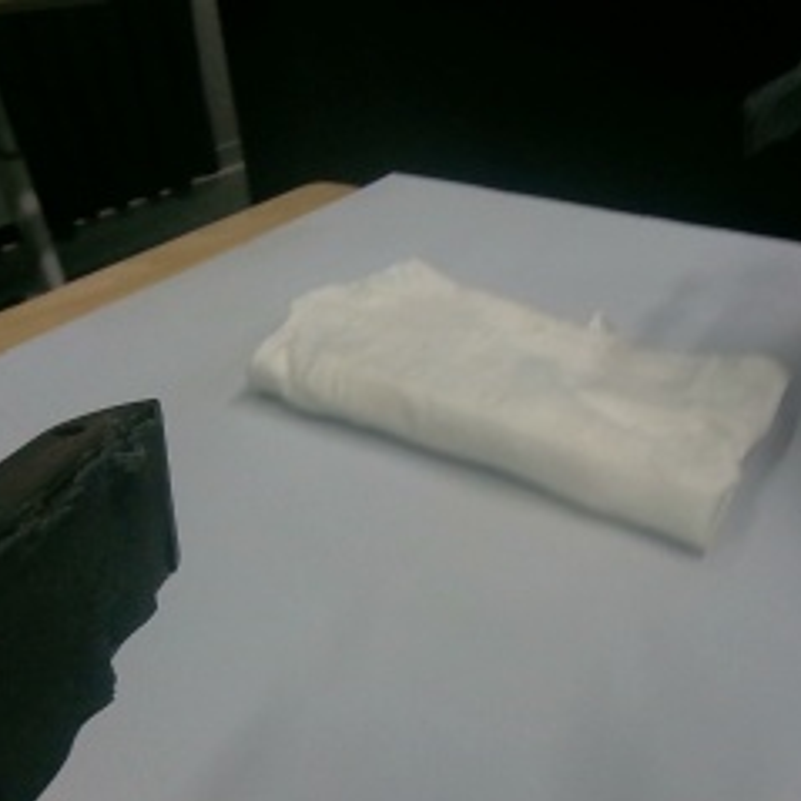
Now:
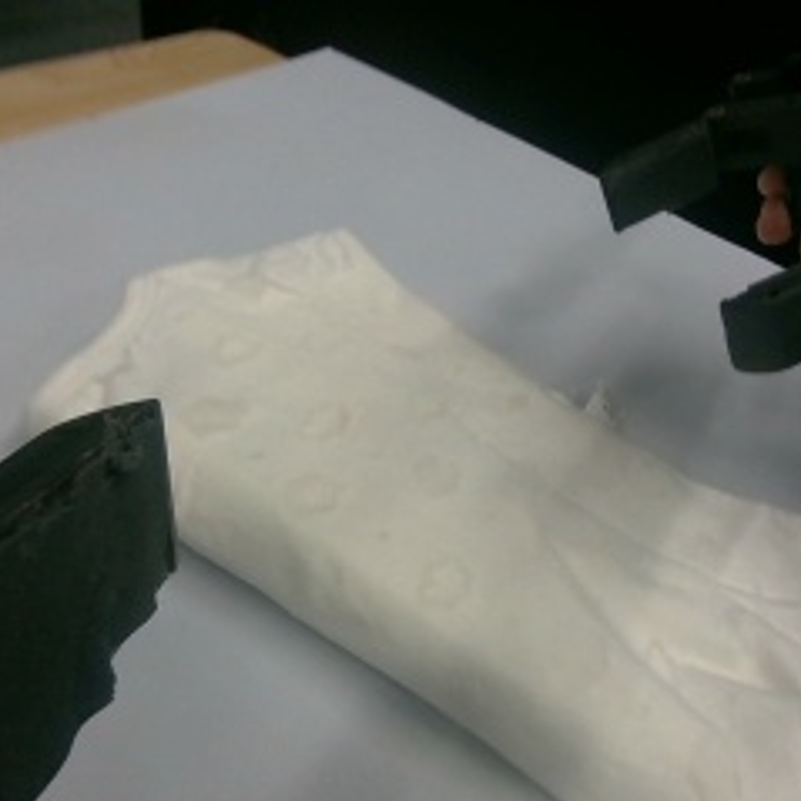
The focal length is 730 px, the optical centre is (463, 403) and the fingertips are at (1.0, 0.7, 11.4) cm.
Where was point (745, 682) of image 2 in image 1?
[695, 433]
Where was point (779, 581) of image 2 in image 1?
[725, 390]
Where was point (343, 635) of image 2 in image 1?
[439, 440]
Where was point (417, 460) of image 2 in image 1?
[473, 357]
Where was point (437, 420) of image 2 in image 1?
[485, 340]
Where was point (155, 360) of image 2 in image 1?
[313, 332]
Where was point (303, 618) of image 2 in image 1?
[415, 439]
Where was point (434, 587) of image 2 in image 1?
[486, 401]
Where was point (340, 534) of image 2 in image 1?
[430, 387]
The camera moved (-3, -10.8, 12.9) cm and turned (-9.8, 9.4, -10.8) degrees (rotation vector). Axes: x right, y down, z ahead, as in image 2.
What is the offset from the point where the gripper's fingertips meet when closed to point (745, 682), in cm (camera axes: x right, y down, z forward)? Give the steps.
Match in image 1: (695, 433)
Lens distortion: small
With the camera's turn undone = (695, 433) rotated by (9.8, -9.4, 10.8) degrees = (572, 340)
Parallax in y = 340 - 682 = -342 px
Pixels from centre = 340 - 403 = -63 px
Depth = (focal length * move down - pixels from centre * move ahead) / parallax = (730 * (-10.8) - (-63) * 12.9) / (-342) = (-7884 - (-812.7)) / (-342) = -7071.3 / (-342) = 20.7 cm
Right of the camera = (x - centre x) * depth / focal length = (745 - 463) * 20.7 / 730 = 8.0 cm
Down from the camera = (y - centre y) * depth / focal length = (682 - 403) * 20.7 / 730 = 7.9 cm
From the fingertips = (right, down, depth) - fingertips = (8.0, 7.9, 20.7) - (1.0, 0.7, 11.4) = (7.0, 7.2, 9.3) cm
Between the fingers? no
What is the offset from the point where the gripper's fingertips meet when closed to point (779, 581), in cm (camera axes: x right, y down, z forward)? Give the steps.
Match in image 1: (725, 390)
Lens distortion: small
With the camera's turn undone = (725, 390) rotated by (9.8, -9.4, 10.8) degrees = (608, 305)
Parallax in y = 305 - 581 = -276 px
Pixels from centre = 305 - 403 = -98 px
Depth = (focal length * move down - pixels from centre * move ahead) / parallax = (730 * (-10.8) - (-98) * 12.9) / (-276) = (-7884 - (-1264.2)) / (-276) = -6619.8 / (-276) = 24.0 cm
Right of the camera = (x - centre x) * depth / focal length = (779 - 463) * 24.0 / 730 = 10.4 cm
Down from the camera = (y - centre y) * depth / focal length = (581 - 403) * 24.0 / 730 = 5.9 cm
From the fingertips = (right, down, depth) - fingertips = (10.4, 5.9, 24.0) - (1.0, 0.7, 11.4) = (9.4, 5.2, 12.6) cm
Between the fingers? no
